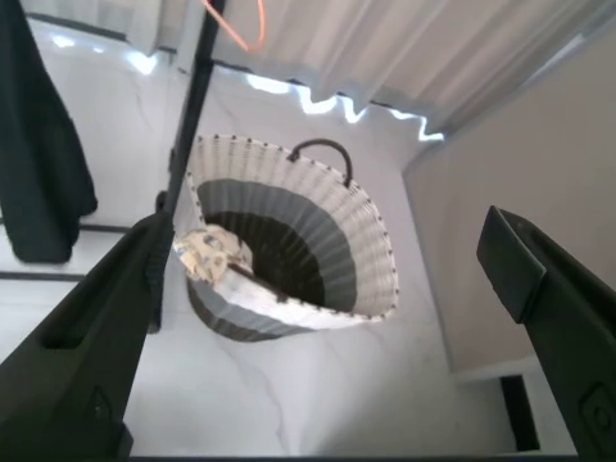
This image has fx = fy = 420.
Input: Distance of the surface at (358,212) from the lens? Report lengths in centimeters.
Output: 95.9cm
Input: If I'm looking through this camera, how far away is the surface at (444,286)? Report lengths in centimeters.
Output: 144.7cm
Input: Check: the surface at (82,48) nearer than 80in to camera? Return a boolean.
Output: true
